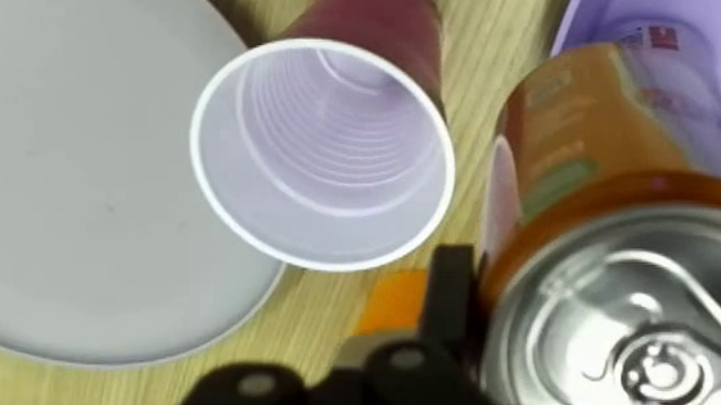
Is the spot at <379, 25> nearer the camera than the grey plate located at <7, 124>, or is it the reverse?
Looks like the spot at <379, 25>.
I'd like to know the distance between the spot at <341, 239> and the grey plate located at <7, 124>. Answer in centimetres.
Just about 22.2 centimetres.
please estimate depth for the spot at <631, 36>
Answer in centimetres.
It's about 39.9 centimetres away.
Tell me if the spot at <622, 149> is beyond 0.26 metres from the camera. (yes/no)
no
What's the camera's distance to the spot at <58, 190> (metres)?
Somewhere near 0.507 metres.
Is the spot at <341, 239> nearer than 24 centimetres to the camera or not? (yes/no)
no
